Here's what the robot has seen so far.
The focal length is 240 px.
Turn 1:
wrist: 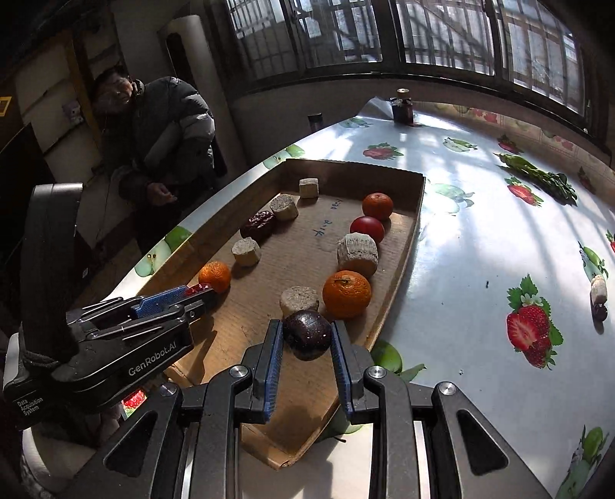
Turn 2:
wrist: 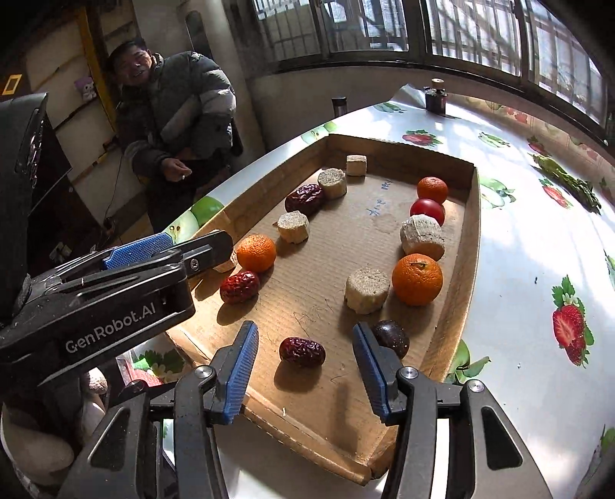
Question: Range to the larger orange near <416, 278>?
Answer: 134 mm, roughly.

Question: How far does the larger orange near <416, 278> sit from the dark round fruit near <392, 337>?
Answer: 41 mm

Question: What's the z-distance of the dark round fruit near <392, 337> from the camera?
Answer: Close to 120 mm.

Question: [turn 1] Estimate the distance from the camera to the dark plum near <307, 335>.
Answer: The depth is 112 mm.

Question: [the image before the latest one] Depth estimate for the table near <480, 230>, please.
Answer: That's 209 mm.

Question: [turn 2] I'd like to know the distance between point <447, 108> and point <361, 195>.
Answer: Straight line: 533 mm.

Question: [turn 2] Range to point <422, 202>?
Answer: Estimated at 181 mm.

